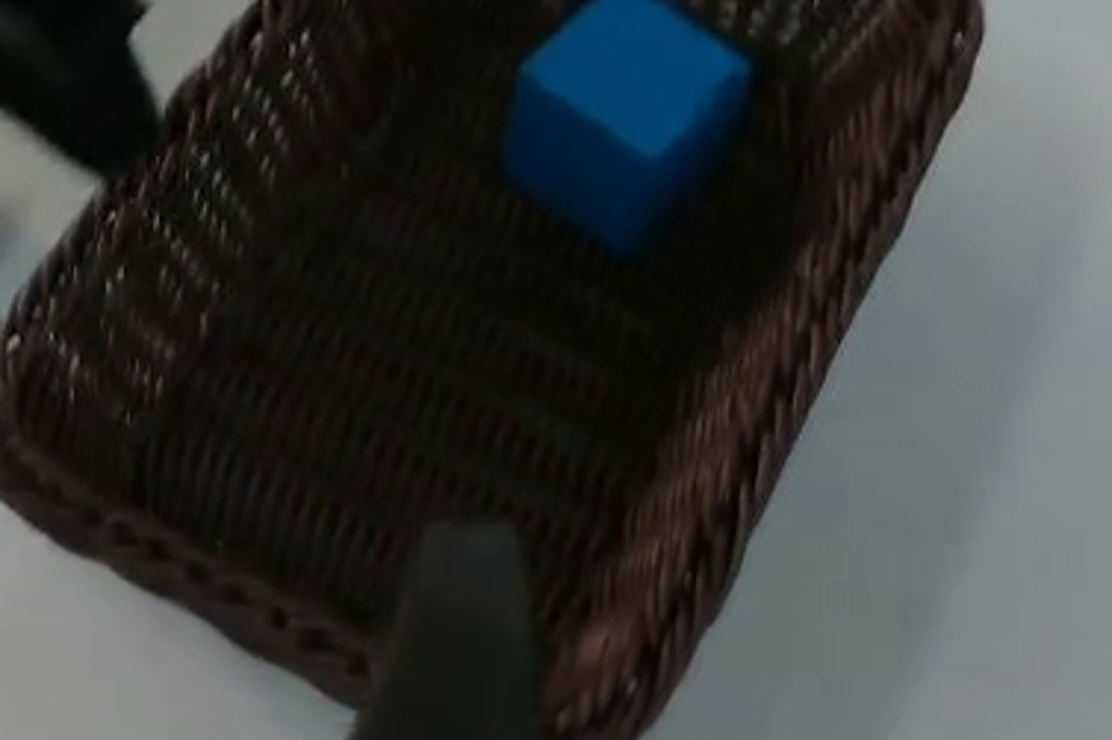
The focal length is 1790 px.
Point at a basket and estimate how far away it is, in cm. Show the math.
Location: (69, 346)
Opposite edges: (176, 91), (809, 408)
Span in the image = √((809 − 176)² + (408 − 91)²) = 708 px
True span ≈ 19.4 cm
Distance = focal length × true span ÷ span in the image = 1790 × 19.4 ÷ 708 = 49.0 cm
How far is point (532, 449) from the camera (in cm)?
51.3
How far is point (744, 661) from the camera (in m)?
0.49
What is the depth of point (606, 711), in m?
0.41
